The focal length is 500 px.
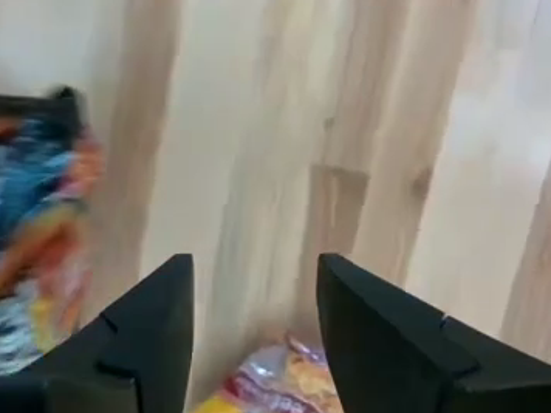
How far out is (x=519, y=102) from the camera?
0.35m

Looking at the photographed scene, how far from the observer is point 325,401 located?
30.3 centimetres

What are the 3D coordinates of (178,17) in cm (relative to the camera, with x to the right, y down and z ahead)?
(-5.2, -10.2, 26.2)

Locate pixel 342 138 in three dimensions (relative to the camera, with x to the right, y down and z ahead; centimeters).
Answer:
(4.0, -4.1, 31.0)

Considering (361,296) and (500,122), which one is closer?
(361,296)

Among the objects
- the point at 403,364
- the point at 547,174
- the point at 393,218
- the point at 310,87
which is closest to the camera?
the point at 403,364

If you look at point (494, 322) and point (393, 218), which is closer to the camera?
point (393, 218)

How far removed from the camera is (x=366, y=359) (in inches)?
3.31

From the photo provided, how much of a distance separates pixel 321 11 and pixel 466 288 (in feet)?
0.70

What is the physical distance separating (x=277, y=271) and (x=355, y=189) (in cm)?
7.0

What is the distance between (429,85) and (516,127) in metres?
0.07

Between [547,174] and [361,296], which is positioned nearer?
[361,296]

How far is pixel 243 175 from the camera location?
29.5cm

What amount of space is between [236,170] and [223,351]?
115 millimetres

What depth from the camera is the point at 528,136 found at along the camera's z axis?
35.5 cm

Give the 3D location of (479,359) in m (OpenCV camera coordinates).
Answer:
(0.025, 0.019, 0.066)

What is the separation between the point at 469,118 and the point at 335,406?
0.20 meters

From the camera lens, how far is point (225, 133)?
0.28 m

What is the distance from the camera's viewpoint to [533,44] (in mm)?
340

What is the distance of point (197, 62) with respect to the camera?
271 mm

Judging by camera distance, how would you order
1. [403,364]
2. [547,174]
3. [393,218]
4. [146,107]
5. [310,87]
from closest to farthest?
[403,364], [146,107], [310,87], [393,218], [547,174]

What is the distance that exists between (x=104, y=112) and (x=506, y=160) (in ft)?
0.86

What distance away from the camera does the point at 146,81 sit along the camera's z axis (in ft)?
0.86
